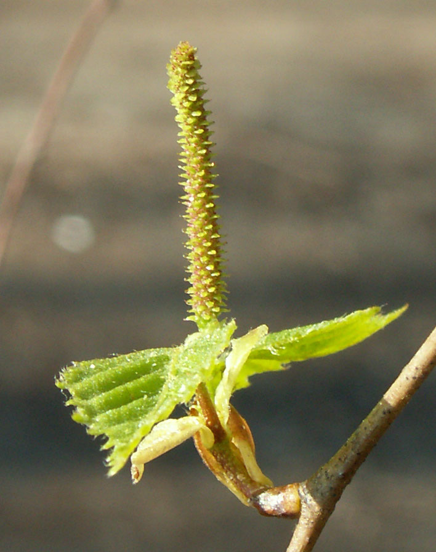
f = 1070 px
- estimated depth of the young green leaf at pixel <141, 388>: 77 millimetres
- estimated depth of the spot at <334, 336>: 78 millimetres
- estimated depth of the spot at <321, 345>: 79 millimetres
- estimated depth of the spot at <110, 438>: 72 millimetres
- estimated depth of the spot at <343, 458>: 69 millimetres
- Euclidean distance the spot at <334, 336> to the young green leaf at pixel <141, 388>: 15 millimetres
